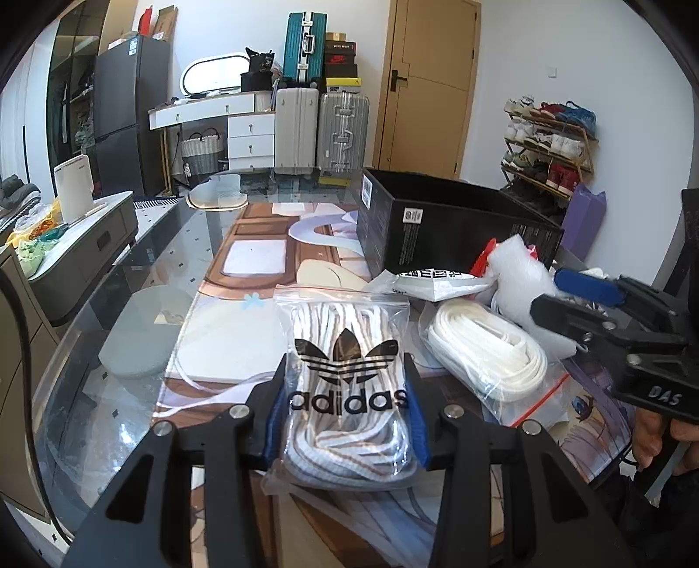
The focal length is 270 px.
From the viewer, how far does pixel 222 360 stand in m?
0.144

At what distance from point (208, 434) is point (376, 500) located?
0.078 m

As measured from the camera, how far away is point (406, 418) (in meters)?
0.089

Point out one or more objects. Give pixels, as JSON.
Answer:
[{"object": "bagged white lace coil", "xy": [485, 350]}]

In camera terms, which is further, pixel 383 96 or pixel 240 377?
pixel 383 96

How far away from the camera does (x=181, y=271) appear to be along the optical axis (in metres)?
0.213

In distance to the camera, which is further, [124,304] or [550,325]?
[124,304]

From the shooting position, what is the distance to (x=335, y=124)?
160.8cm

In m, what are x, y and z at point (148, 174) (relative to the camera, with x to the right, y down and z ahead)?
(-1.585, -0.925, 1.541)

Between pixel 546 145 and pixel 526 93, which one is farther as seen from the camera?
pixel 526 93

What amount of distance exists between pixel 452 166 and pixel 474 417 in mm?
2866

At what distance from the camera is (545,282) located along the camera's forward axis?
140 millimetres

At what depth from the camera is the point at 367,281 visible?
22.3 centimetres

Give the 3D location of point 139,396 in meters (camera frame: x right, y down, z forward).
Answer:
(-0.123, 0.062, 0.113)

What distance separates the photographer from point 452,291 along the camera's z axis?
0.143 m

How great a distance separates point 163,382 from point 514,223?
0.881 feet

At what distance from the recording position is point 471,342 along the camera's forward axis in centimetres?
13.4

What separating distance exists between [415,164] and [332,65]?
4.140 ft
